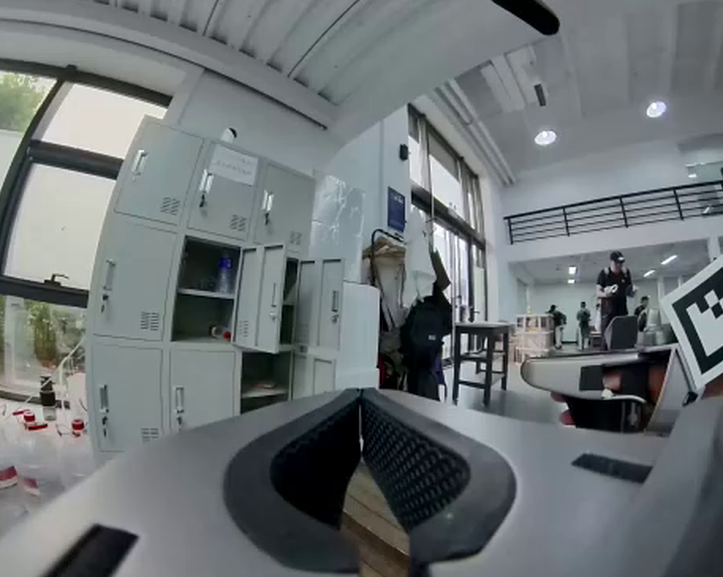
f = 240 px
how far away is pixel (393, 256) from the camera in this shot
Report lengths in meters.
2.03

Tell me the distance from the viewpoint to pixel (320, 329). Report lengths in meters.
1.09

Pixel (467, 299) is how far from the camera? Report lengths in meters.
4.52

